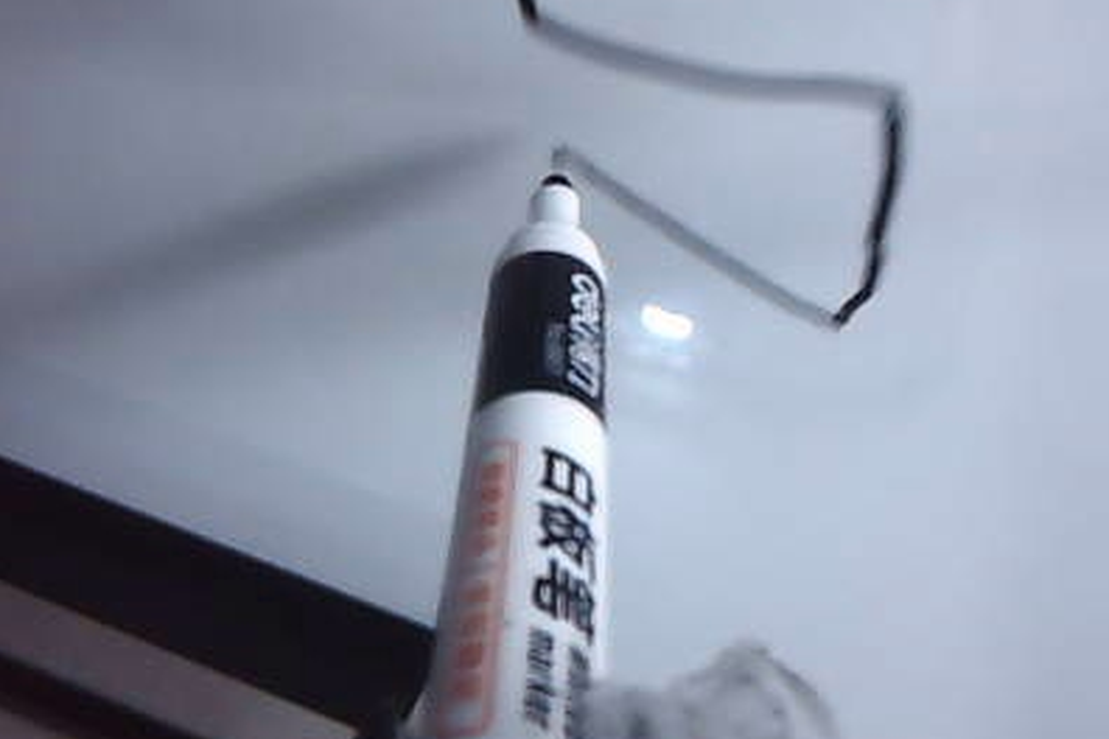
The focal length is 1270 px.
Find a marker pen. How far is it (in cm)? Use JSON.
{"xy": [519, 628], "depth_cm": 10.2}
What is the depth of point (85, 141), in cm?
26.6
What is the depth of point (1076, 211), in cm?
18.4
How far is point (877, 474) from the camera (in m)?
0.26
